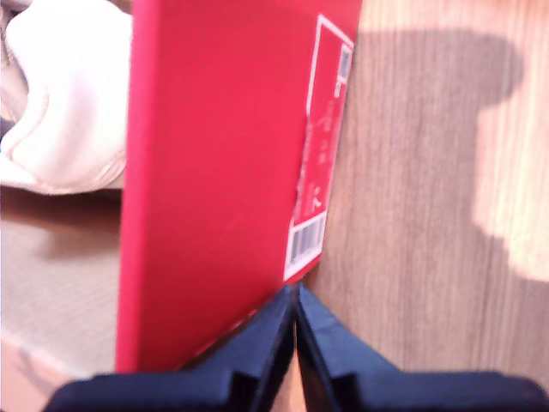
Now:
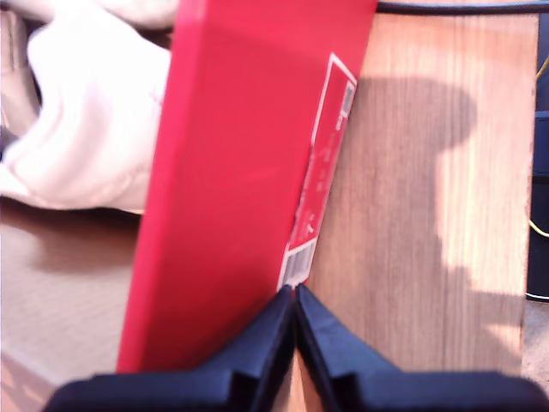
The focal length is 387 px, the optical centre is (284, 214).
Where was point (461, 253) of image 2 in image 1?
[511, 212]
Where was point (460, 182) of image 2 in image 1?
[516, 133]
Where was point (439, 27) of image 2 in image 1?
out of view
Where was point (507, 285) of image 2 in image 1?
out of view
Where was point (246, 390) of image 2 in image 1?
on the gripper
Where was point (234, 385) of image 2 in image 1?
on the gripper
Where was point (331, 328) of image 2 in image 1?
on the gripper
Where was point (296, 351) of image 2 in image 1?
on the gripper
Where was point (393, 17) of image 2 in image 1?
out of view
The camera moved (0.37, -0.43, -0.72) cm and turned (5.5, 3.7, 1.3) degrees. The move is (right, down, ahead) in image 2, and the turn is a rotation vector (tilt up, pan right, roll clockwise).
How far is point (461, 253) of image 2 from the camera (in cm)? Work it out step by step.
In image 1: (511, 212)
Lens distortion: small
With the camera's turn undone = (511, 212) rotated by (-5.5, -3.7, -1.3) degrees = (480, 244)
Disparity in x = 480 - 461 = 19 px
Pixels from centre = 480 - 284 = 196 px
Depth = (focal length * move right - pixels from centre * move ahead) / disparity = (387 * 0.37 - 196 * (-0.72)) / 19 = (143.19 - (-141.12)) / 19 = 284.31 / 19 = 15.0 cm
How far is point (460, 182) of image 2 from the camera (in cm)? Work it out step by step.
In image 1: (516, 133)
Lens distortion: small
With the camera's turn undone = (516, 133) rotated by (-5.5, -3.7, -1.3) degrees = (479, 169)
Disparity in x = 479 - 460 = 19 px
Pixels from centre = 479 - 284 = 195 px
Depth = (focal length * move right - pixels from centre * move ahead) / disparity = (387 * 0.37 - 195 * (-0.72)) / 19 = (143.19 - (-140.4)) / 19 = 283.59 / 19 = 14.9 cm
